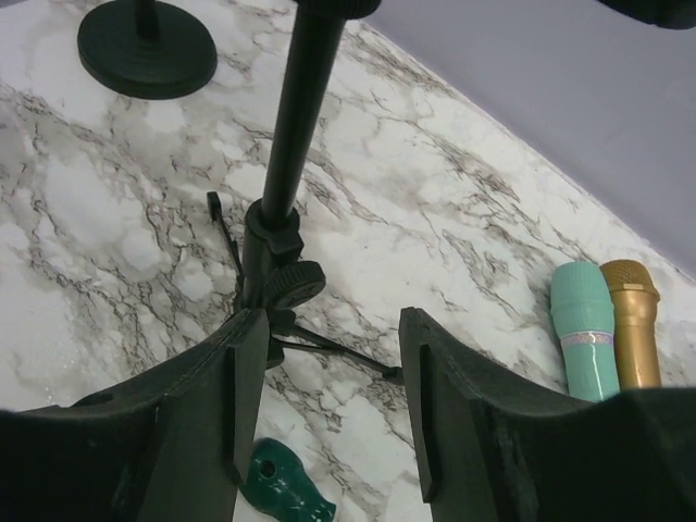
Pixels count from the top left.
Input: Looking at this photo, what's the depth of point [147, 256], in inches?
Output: Approximately 11.5in
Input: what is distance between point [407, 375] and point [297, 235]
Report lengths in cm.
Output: Approximately 5.9cm
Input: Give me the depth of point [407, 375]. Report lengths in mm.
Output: Approximately 134mm
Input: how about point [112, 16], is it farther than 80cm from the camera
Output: Nope
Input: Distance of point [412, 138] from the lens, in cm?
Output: Approximately 41.4cm
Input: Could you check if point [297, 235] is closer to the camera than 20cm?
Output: Yep
